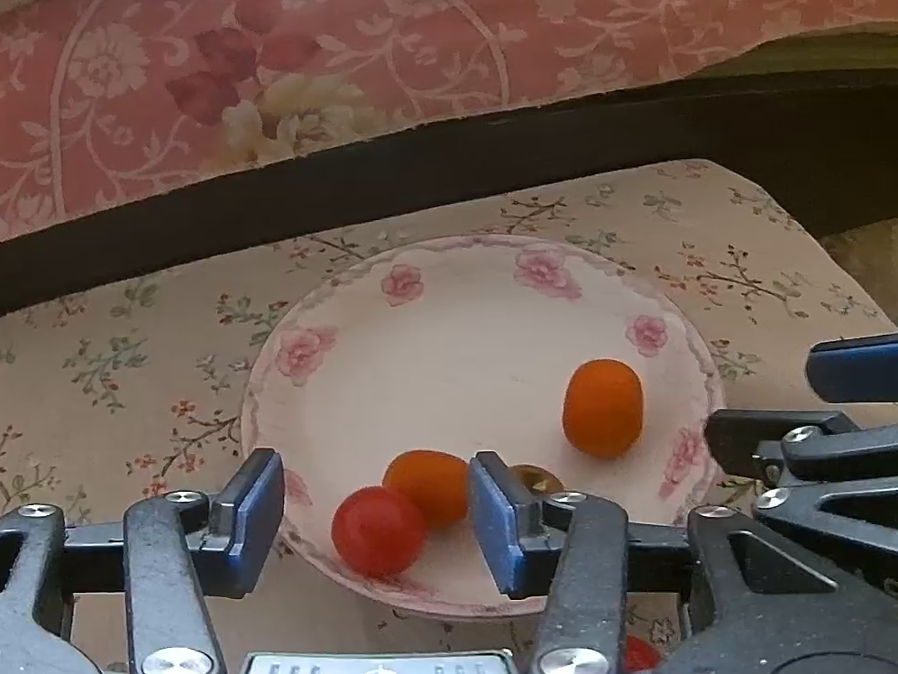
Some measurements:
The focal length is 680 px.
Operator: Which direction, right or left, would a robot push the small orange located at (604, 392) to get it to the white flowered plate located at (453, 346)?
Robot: left
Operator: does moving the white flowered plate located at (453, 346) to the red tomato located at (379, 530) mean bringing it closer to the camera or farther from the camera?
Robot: closer
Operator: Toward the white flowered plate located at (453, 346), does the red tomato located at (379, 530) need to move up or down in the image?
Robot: up
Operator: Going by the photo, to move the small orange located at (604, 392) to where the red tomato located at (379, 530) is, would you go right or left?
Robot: left
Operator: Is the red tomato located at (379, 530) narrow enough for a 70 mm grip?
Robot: yes
